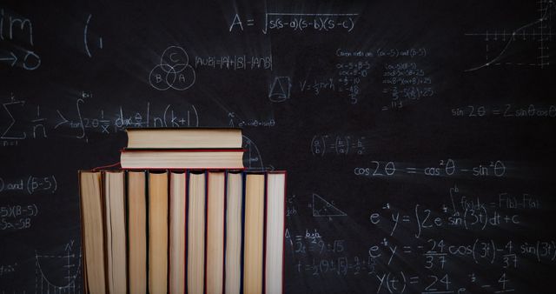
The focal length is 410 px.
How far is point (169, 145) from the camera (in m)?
0.706
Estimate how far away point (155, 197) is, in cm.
66.8
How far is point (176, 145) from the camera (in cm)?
70.8
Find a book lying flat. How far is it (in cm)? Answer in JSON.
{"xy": [182, 158], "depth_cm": 70.2}
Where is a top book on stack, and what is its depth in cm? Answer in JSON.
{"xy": [183, 149], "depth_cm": 70.5}
